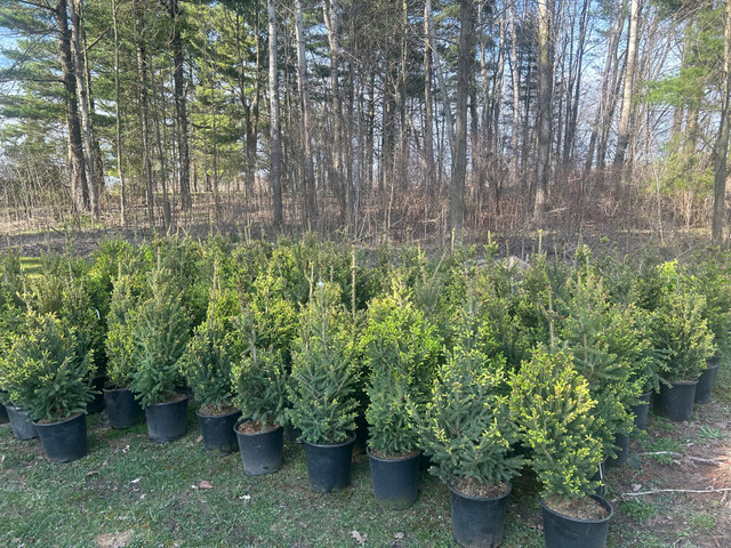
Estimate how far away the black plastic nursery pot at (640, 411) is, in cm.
426.6
